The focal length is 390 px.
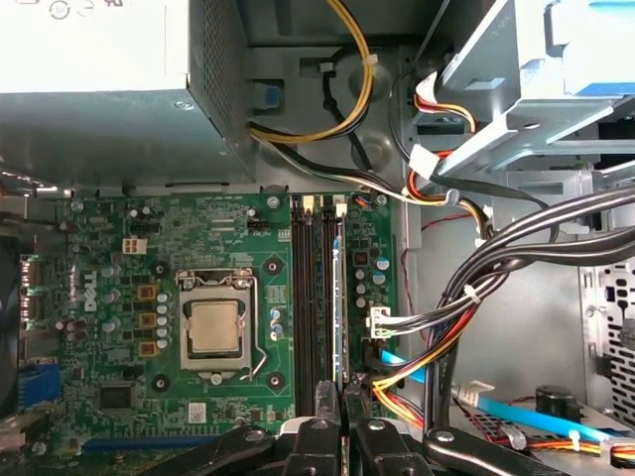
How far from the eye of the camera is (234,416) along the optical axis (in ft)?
0.844

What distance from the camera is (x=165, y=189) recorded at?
0.891ft

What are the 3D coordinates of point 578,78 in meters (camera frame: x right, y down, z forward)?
(0.080, -0.050, 0.118)

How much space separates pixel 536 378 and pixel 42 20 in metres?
0.338

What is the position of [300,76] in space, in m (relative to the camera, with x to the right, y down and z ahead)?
(-0.011, -0.120, 0.281)

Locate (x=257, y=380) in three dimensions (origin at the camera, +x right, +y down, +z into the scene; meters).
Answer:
(-0.039, 0.090, 0.259)

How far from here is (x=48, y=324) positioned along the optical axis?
0.255 meters

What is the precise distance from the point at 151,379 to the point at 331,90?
0.234 m

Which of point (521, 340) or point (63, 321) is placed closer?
point (63, 321)

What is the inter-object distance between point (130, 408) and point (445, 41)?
0.291 meters

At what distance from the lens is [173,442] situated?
0.826 ft

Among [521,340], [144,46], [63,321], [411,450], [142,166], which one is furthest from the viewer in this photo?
[521,340]

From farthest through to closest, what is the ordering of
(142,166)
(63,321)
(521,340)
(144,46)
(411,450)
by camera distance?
1. (521,340)
2. (63,321)
3. (142,166)
4. (144,46)
5. (411,450)

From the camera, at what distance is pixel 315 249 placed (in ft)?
0.845

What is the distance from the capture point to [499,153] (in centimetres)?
17.9

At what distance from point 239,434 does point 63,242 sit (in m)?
0.222

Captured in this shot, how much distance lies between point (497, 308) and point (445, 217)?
0.077 metres

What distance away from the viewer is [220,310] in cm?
25.5

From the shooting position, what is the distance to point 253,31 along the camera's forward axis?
0.265 m

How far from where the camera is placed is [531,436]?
0.210 meters

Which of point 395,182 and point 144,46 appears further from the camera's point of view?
point 395,182

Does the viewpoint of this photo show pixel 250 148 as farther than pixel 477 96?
Yes

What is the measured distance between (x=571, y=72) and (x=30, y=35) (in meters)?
0.171
